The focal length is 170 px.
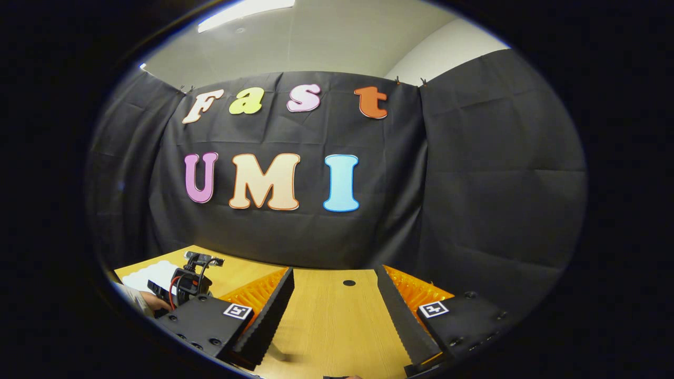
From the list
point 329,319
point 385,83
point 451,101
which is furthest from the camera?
point 385,83

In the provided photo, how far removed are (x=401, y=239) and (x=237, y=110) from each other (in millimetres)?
1312

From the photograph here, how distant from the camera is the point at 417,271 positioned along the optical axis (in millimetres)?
838

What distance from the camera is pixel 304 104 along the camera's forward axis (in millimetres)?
828

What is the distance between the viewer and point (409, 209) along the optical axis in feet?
2.90

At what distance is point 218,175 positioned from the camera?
74.0 cm

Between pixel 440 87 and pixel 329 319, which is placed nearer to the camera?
pixel 329 319

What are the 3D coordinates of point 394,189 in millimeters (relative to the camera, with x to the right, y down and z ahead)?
(308, -27, 863)

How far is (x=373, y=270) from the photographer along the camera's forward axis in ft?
2.63

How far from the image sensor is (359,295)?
1.872ft

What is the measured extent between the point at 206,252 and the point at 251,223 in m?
0.40

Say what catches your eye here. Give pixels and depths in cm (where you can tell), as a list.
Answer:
- table (326, 321): 40.2 cm
- white placemat (152, 273)

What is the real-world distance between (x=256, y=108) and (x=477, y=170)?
122.3 centimetres

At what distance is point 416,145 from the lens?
34.85 inches

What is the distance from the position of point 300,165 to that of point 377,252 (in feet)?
2.23

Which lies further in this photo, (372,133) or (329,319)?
(372,133)

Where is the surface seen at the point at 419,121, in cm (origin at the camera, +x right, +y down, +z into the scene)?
(51.8, -51.5, 87.9)

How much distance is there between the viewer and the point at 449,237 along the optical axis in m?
0.68
